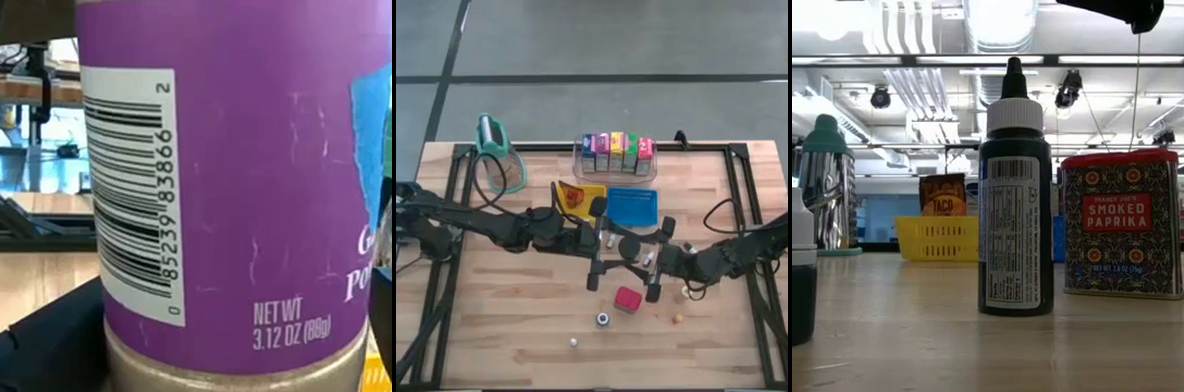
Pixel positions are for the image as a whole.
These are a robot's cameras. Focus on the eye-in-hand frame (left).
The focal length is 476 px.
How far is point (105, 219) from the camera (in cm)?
7.2
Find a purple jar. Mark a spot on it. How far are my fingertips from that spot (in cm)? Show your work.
Where the fingertips would meet: at (261, 295), depth: about 10.9 cm
Purple jar: at (239, 172), depth: about 6.0 cm
Ahead = object depth - fingertip depth = 6.0 - 10.9 = -4.9 cm
Right of the fingertips: about -0.8 cm
Down from the fingertips: about -2.4 cm
Distance = sqrt(ahead^2 + right^2 + down^2) = sqrt((-4.9)^2 + (-0.8)^2 + (-2.4)^2) = 5.5 cm
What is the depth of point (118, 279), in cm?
7.4
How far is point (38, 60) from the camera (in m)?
1.479
